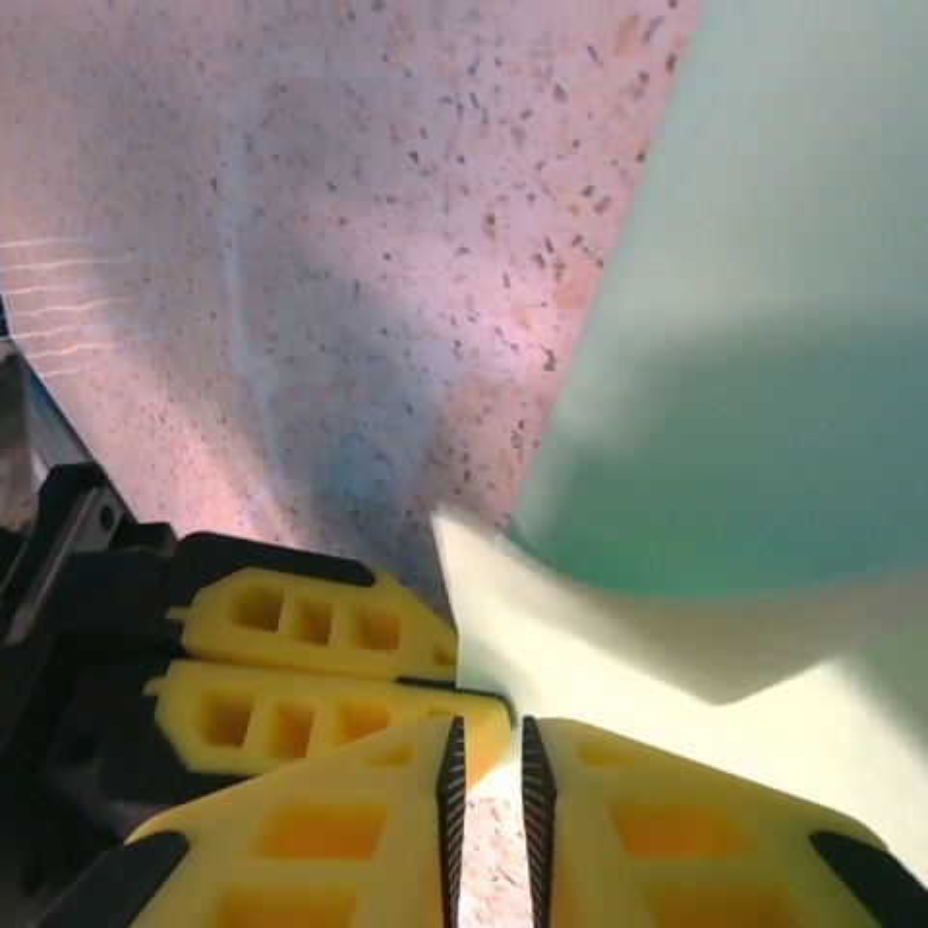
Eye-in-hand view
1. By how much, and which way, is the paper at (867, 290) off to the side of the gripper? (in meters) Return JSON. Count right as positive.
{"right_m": 0.041}
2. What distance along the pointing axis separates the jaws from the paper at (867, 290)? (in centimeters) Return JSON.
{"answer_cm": 1.5}
